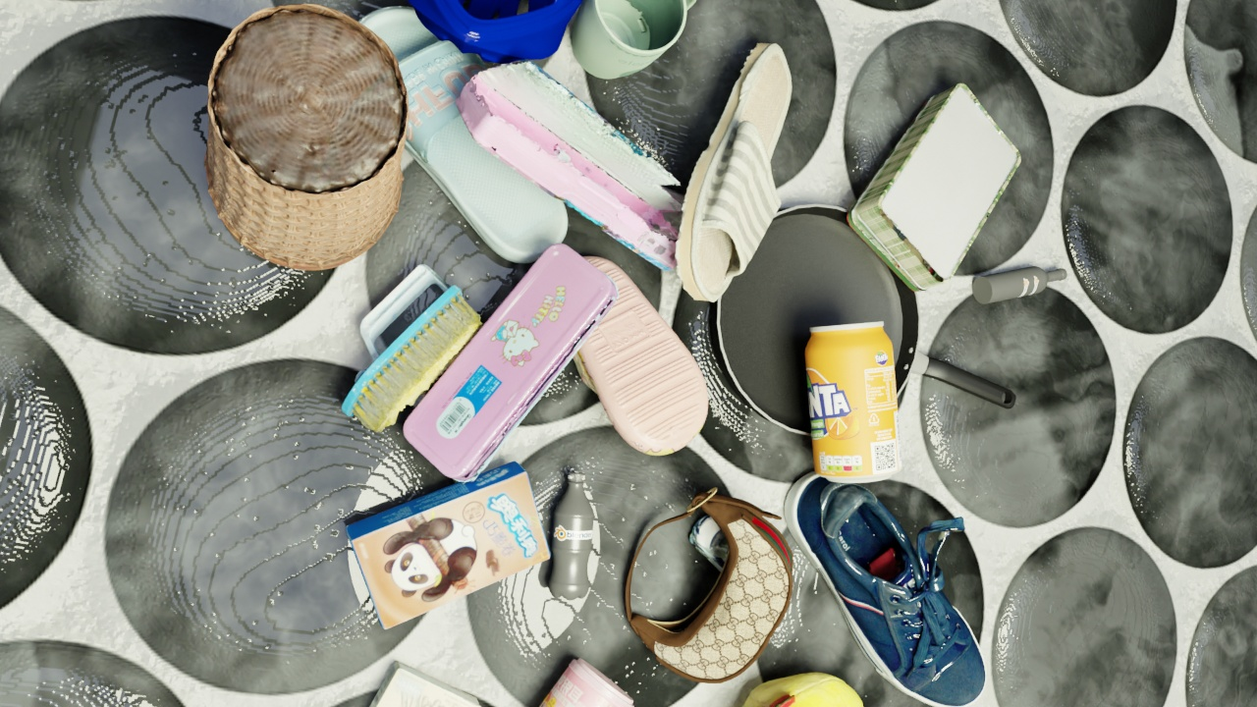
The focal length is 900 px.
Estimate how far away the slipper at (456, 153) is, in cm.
76.0
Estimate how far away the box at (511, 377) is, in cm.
75.5
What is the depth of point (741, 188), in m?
0.789
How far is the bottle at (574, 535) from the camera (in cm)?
79.7
